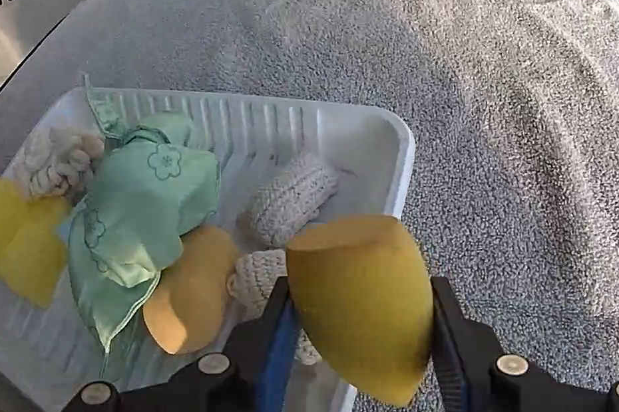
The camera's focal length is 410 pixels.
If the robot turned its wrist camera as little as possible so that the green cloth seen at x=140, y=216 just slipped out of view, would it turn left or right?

Right.

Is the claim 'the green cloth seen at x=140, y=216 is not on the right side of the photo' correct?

Yes.

